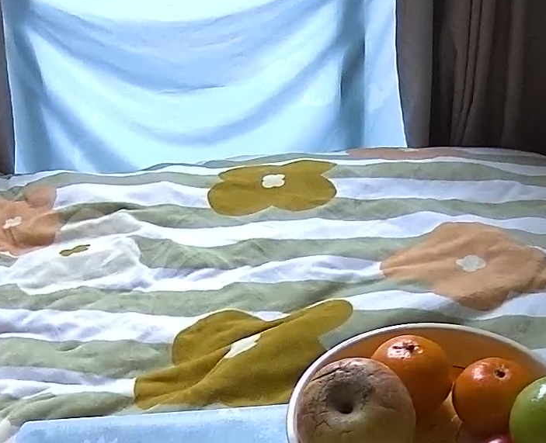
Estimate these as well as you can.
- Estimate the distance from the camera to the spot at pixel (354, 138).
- 1.71 metres.
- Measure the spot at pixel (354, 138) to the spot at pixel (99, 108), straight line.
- 0.75 metres.
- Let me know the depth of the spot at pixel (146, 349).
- 0.80 metres.
